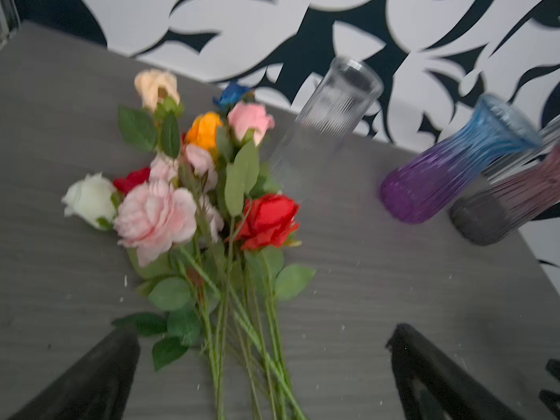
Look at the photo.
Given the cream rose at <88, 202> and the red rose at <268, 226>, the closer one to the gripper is the red rose.
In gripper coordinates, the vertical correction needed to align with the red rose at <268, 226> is 78 mm down.
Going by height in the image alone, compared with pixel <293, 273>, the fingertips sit lower.
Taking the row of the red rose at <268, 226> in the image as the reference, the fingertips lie below it.
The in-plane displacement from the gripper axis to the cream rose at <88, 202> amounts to 178 mm left and 48 mm down.
